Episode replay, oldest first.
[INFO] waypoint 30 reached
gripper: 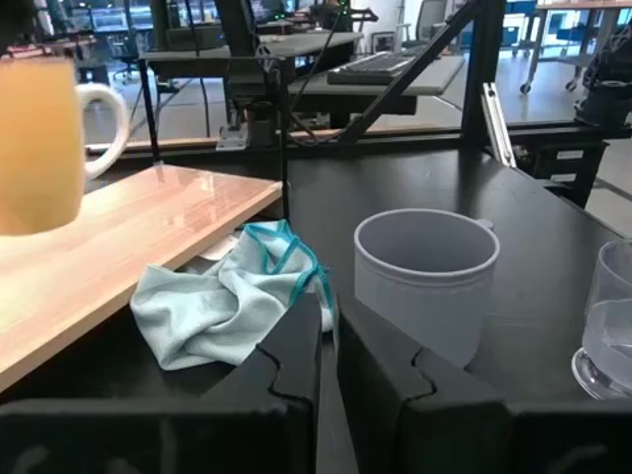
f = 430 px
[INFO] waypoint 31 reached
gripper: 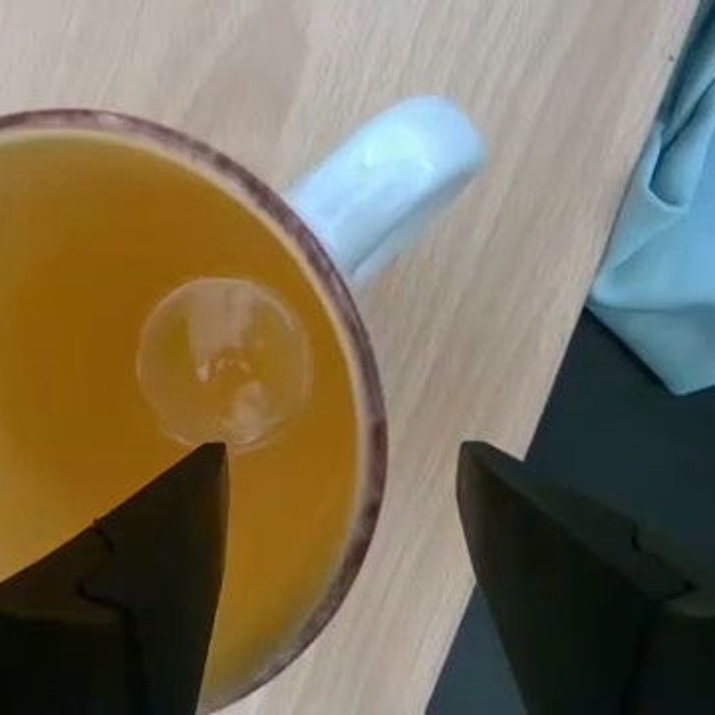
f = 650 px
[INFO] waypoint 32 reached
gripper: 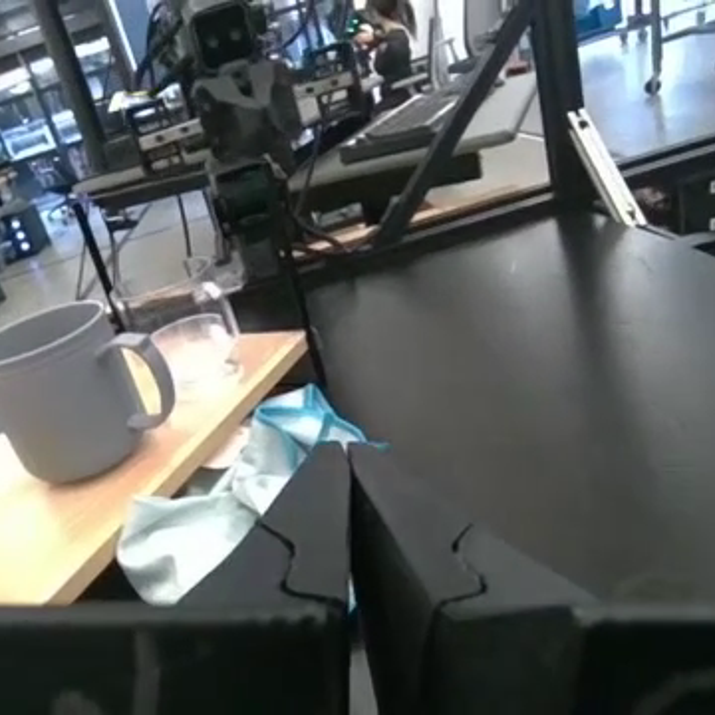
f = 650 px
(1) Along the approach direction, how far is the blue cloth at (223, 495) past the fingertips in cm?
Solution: 23 cm
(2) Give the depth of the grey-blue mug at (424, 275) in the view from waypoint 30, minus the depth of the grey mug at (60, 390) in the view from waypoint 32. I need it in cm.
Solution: -14 cm
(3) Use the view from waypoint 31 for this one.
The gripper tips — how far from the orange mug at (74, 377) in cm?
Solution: 7 cm
